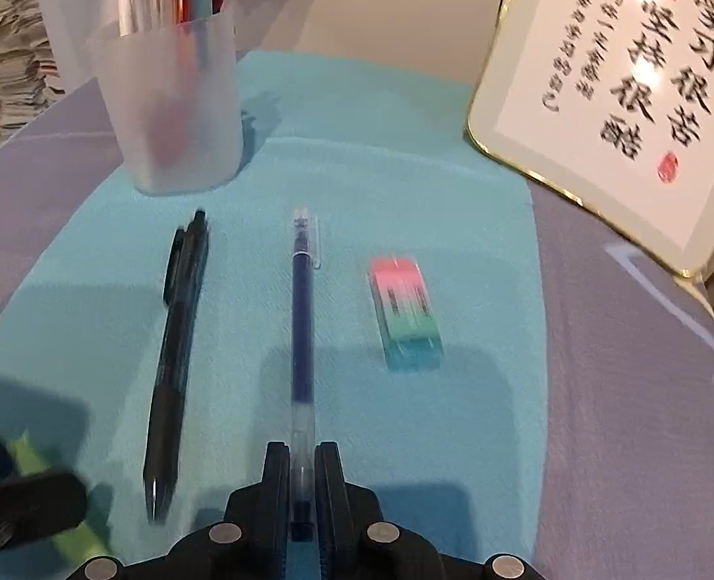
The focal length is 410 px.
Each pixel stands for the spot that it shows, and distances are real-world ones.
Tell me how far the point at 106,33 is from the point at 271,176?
0.395 feet

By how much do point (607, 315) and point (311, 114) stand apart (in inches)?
8.73

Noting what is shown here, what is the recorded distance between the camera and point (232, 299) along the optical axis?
0.159m

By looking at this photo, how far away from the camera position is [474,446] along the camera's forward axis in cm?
13.0

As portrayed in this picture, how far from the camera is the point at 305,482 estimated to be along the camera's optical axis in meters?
0.114

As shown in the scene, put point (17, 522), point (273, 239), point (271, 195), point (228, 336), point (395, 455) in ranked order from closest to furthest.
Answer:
point (17, 522) → point (395, 455) → point (228, 336) → point (273, 239) → point (271, 195)

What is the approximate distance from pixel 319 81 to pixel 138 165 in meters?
0.182

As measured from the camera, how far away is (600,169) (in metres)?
0.218

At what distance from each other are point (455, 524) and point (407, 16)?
58.4cm

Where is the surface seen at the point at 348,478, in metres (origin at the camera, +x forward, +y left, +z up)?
(0.119, 0.002, -0.060)

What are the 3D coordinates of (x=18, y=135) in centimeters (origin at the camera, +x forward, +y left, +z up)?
(25.4, 29.5, 15.8)

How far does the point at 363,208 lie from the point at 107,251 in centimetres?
12.9

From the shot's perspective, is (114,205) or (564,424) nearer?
(564,424)

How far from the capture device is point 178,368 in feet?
0.433

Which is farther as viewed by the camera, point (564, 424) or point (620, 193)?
point (620, 193)

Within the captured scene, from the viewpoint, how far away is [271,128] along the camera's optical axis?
249 mm

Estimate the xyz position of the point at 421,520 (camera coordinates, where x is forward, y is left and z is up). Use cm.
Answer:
(11.3, -2.3, -7.2)

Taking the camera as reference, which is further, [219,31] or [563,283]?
[563,283]

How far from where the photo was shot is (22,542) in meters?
0.059

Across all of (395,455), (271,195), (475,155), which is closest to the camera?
(395,455)

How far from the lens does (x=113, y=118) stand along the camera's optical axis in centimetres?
16.6

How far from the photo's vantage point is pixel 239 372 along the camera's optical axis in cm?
13.9

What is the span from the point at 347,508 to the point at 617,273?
203 mm
